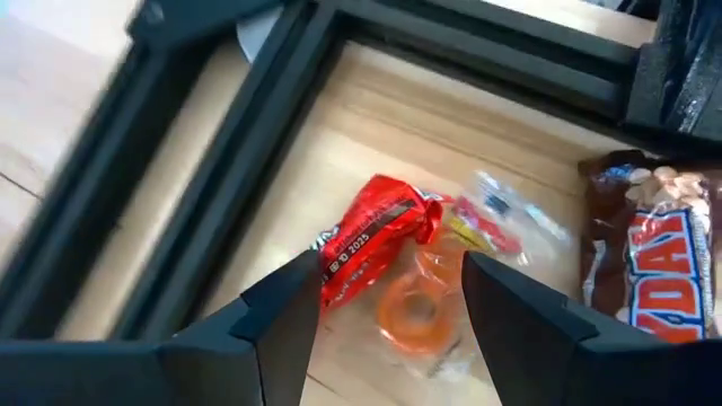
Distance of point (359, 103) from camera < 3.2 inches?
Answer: no
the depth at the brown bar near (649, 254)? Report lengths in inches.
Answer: 3.9 inches
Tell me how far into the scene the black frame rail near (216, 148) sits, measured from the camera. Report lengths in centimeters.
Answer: 12.8 centimeters
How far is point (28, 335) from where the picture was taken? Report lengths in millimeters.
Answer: 138 millimeters
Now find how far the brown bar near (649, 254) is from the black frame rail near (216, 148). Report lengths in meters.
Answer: 0.138 meters
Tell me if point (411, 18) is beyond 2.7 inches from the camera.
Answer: yes
